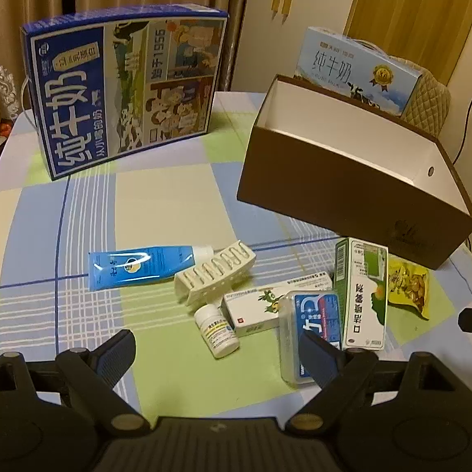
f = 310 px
<question>After exchanging the two side halves of this picture, would the left half contain the blue milk carton at (126, 90)?</question>
<answer>no</answer>
<question>If this photo were flipped horizontally, left to right, would the blue tube be on the right or left side of the cream hair clip?</question>
<answer>right</answer>
<question>Suppose I rotate this shot 90° counterclockwise to make it portrait. Will the blue tube sit lower or higher in the frame than the small white pill bottle at (218, 330)?</question>
<answer>lower</answer>
<question>To spot the blue milk carton at (126, 90) near the beginning of an edge-to-edge sweep of the photo, should the sweep begin at the right or left edge?</question>
<answer>left</answer>
